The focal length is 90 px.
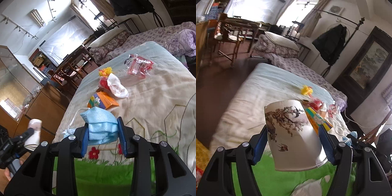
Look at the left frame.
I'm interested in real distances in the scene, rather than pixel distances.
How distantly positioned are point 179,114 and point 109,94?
0.185 m

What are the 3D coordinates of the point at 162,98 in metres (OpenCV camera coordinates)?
(0.119, 0.001, 0.142)

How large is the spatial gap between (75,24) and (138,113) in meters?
4.040

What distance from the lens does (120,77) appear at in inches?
11.51

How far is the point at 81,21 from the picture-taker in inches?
107.90

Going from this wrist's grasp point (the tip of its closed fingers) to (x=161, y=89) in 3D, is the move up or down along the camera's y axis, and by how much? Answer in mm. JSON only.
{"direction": "up", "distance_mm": 51}

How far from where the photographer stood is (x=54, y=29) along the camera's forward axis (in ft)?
8.835

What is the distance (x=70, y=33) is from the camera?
9.345 feet

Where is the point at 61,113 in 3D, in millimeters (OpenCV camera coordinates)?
(-495, 208, 1186)

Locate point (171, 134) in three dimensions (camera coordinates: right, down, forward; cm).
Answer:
(10.6, 5.4, 9.5)

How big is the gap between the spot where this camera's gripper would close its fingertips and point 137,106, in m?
0.085

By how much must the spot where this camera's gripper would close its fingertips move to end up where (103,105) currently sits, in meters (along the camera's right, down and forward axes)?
(0.003, -0.019, 0.073)

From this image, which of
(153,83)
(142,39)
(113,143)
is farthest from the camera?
(142,39)

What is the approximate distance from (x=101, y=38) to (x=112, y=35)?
7.30 inches

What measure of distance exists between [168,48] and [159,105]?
0.559m

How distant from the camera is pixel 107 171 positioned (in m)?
0.120

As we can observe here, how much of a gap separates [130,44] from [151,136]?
139.9 centimetres

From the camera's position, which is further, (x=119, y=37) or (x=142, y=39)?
(x=119, y=37)

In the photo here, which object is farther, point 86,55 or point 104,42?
point 86,55

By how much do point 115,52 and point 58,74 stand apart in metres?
0.943

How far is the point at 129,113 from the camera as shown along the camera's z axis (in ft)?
0.589

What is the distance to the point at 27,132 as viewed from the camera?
0.522 ft

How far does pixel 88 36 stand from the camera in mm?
3048

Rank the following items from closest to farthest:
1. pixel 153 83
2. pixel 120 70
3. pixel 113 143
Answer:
pixel 113 143
pixel 153 83
pixel 120 70

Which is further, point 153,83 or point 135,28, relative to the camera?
point 135,28

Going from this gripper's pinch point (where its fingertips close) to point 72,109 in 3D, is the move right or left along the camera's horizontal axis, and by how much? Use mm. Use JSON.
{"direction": "left", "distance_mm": 117}

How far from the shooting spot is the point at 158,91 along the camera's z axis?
0.519 ft
